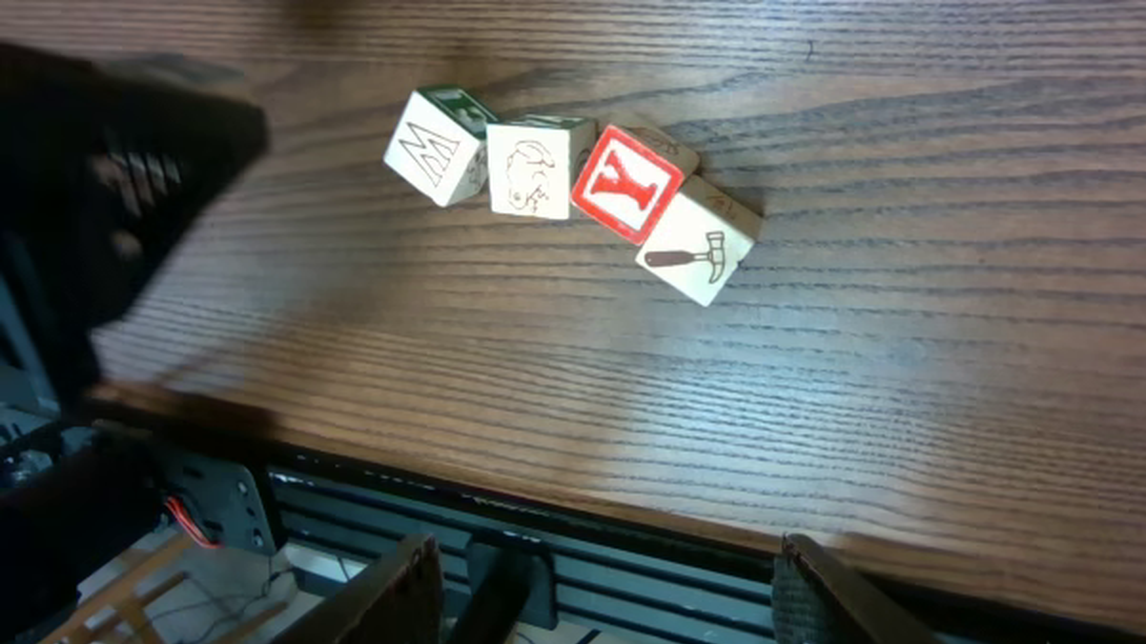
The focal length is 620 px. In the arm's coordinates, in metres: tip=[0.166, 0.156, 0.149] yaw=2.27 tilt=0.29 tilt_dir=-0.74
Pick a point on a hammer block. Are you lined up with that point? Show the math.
Hammer block: pixel (706, 235)
Going straight down, the gripper lands at: (717, 276)
Gap right in the picture ~ -0.004 m
Gap up in the picture ~ 0.014 m
Picture right, in the arm's axes = (cos(yaw), sin(yaw)) = (cos(2.27), sin(2.27)) = (-0.644, 0.765)
Picture up, in the arm's axes = (-sin(yaw), cos(yaw)) = (-0.765, -0.644)
Move = gap right * picture right + gap up * picture up = -0.004 * (-0.644, 0.765) + 0.014 * (-0.765, -0.644) = (-0.008, -0.012) m
New position = tip + move = (0.166, 0.156) + (-0.008, -0.012) = (0.158, 0.144) m
Distance to move = sqrt((-0.008)**2 + (-0.012)**2) = 0.014 m
Lined up (within 0.02 m)? 0.014 < 0.02, so yes
